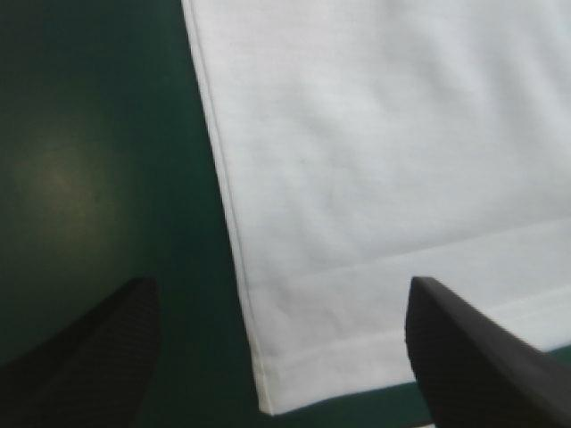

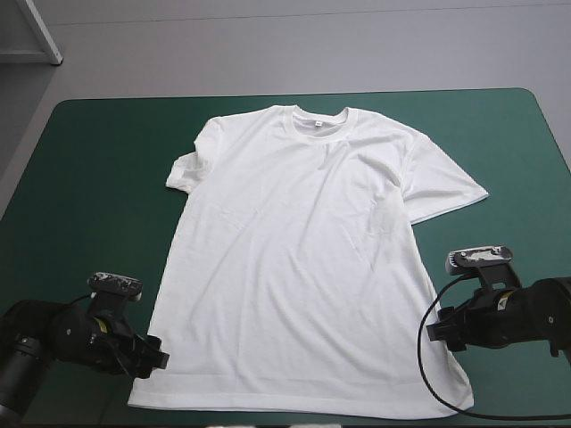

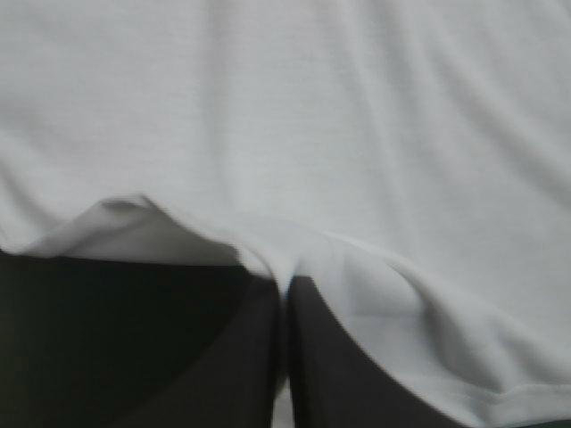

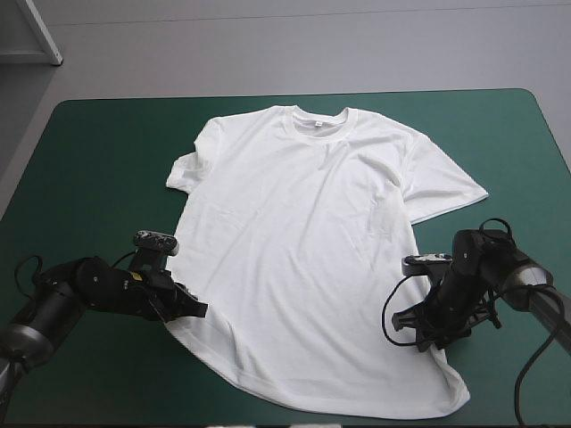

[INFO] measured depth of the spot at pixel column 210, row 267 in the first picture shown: 169 mm.
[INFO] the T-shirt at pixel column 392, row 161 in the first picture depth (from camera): 171 mm.
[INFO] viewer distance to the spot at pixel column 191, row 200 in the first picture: 163 mm.
